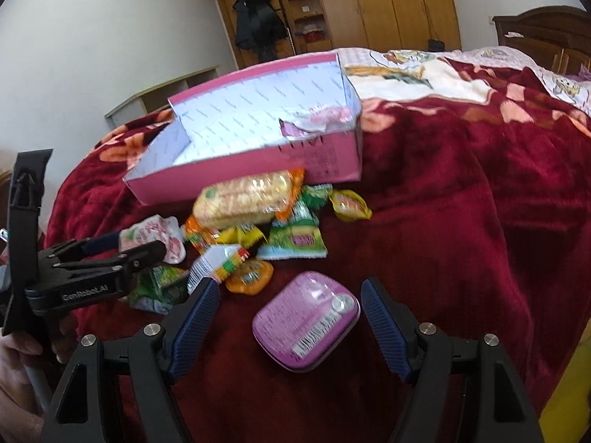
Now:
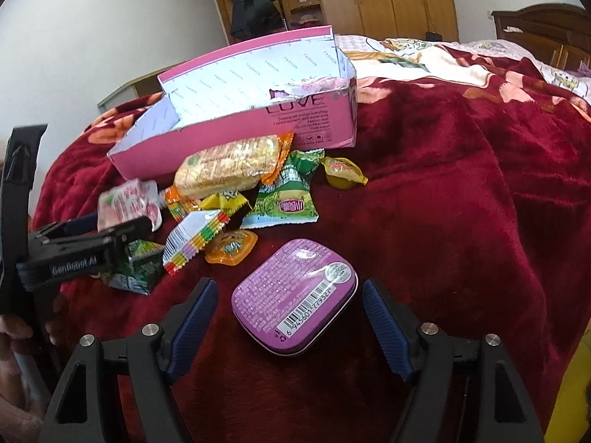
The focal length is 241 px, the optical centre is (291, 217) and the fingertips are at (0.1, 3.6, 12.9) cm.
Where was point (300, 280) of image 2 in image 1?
[311, 310]
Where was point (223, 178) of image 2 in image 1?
[240, 213]
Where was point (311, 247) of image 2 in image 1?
[319, 279]
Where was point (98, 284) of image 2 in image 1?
[120, 306]
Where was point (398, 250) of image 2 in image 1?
[396, 281]
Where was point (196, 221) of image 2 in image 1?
[218, 254]
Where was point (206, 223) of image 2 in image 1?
[228, 257]
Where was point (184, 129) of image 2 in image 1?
[200, 162]
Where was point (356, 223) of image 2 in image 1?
[361, 255]
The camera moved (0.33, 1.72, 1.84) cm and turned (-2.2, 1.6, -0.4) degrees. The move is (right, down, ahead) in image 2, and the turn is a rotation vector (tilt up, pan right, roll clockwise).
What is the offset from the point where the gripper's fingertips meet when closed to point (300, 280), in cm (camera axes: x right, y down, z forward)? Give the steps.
Match in image 1: (311, 310)
Lens distortion: too large to triangulate
Estimated depth ≈ 11.2 cm
Right of the camera = (x - centre x) × depth / focal length = (300 - 291) × 11.2 / 241 = 0.4 cm
Down from the camera = (y - centre y) × depth / focal length = (280 - 217) × 11.2 / 241 = 2.9 cm
From the fingertips = (right, down, depth) - fingertips = (0.4, 2.9, 11.2) - (0.1, 3.6, 12.9) = (0.3, -0.7, -1.7) cm
Between the fingers? maybe
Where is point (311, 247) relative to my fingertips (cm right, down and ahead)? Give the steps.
Match in image 1: (319, 279)
Lens distortion: too large to triangulate
Estimated depth ≈ 12.5 cm
Right of the camera = (x - centre x) × depth / focal length = (311 - 291) × 12.5 / 241 = 1.0 cm
Down from the camera = (y - centre y) × depth / focal length = (247 - 217) × 12.5 / 241 = 1.6 cm
From the fingertips = (right, down, depth) - fingertips = (1.0, 1.6, 12.5) - (0.1, 3.6, 12.9) = (0.9, -2.0, -0.4) cm
Between the fingers? no
